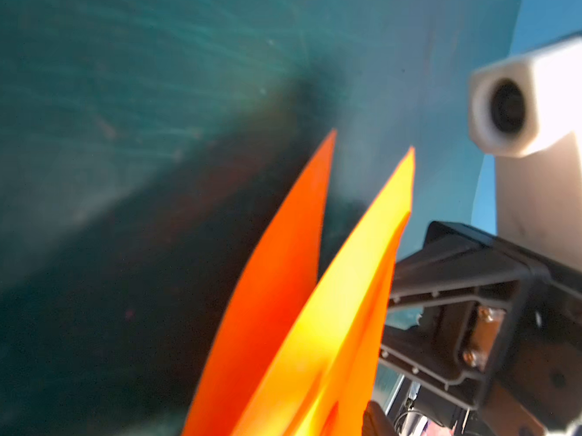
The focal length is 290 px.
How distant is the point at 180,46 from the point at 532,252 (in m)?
0.148

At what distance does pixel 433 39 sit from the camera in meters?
0.153

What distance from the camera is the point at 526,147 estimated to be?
0.337 feet

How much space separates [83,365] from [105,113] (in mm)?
43

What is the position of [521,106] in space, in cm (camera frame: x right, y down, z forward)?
(8.3, -3.7, 10.3)

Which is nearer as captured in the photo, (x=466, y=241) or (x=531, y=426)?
(x=531, y=426)

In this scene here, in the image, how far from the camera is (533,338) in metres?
0.112

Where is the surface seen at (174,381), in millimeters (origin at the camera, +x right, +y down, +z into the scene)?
(-29, 39, 74)

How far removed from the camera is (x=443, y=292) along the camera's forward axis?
0.123 m

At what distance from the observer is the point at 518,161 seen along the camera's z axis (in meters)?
0.119

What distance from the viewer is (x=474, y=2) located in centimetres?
20.0

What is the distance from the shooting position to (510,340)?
11.6 centimetres

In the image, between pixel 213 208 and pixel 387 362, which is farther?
pixel 387 362

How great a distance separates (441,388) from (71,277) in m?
0.150

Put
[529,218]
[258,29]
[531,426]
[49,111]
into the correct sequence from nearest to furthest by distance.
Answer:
[49,111]
[258,29]
[531,426]
[529,218]

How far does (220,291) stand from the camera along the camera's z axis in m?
0.079

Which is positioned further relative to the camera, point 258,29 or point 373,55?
point 373,55

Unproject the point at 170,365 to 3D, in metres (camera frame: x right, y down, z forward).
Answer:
(-0.030, 0.034, 0.072)

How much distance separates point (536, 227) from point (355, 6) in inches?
4.45

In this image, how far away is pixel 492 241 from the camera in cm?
13.4

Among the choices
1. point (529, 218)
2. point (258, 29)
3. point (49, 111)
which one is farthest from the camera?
point (529, 218)

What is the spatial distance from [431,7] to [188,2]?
0.132m
